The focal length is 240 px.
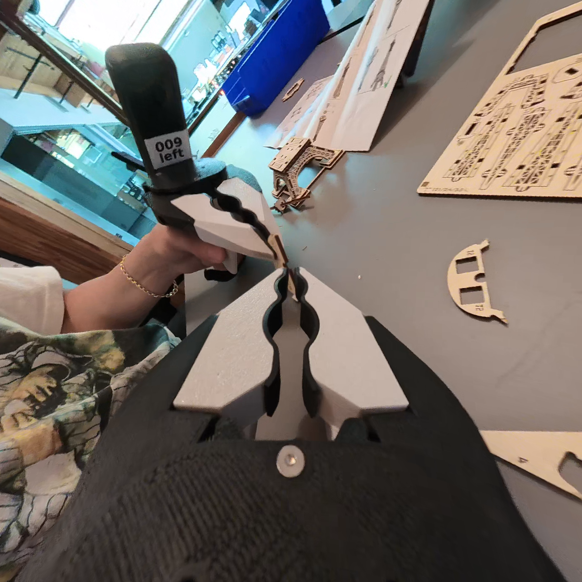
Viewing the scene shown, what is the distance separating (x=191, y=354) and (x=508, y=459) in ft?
0.39

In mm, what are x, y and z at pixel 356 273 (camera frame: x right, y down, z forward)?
(49, -13, 184)

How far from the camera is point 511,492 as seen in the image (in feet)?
0.29

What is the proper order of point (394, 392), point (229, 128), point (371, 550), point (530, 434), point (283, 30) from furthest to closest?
point (229, 128) → point (283, 30) → point (530, 434) → point (394, 392) → point (371, 550)

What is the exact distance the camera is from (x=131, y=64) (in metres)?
0.16

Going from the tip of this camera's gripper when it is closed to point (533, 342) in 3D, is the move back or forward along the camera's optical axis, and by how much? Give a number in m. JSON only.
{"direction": "back", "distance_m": 0.050}

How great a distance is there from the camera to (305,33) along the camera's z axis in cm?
61.6

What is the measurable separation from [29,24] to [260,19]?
3.31 m

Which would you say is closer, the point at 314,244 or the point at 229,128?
the point at 314,244

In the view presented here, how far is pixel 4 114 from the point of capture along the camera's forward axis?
369.8cm

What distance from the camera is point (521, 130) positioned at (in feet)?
0.49

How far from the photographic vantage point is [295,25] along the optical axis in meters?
0.60

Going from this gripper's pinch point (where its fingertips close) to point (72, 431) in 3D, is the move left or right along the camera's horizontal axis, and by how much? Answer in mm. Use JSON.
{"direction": "left", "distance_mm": 192}

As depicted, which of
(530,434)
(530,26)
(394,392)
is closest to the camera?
(394,392)

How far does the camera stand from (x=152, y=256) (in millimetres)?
262

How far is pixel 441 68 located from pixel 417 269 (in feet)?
0.76

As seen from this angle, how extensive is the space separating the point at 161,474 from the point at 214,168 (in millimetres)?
234

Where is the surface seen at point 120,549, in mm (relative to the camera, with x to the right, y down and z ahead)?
(-27, 41, 39)

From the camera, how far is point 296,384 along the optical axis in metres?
0.17

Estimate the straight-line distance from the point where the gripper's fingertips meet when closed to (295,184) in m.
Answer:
0.17

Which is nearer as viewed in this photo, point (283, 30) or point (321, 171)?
point (321, 171)

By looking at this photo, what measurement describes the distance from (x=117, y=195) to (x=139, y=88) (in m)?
6.04

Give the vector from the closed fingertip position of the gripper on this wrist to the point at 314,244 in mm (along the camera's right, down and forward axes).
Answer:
(23, -30, 81)

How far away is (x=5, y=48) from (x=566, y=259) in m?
6.39

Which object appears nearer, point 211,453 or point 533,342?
point 211,453

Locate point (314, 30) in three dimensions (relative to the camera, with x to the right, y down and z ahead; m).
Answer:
(0.060, -0.663, 0.622)

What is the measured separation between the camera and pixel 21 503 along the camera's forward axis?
175 millimetres
